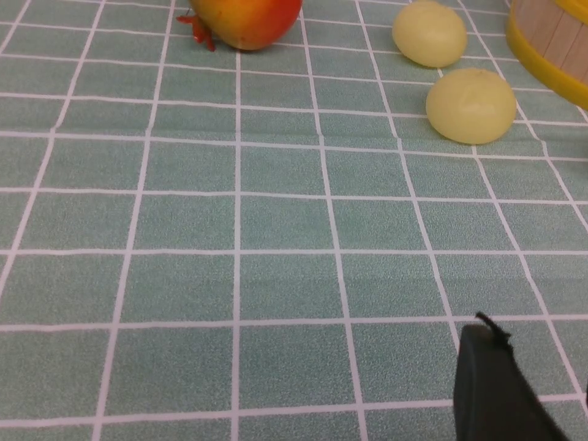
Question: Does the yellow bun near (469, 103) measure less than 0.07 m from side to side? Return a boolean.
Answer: True

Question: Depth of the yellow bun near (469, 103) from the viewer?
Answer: 33.3 cm

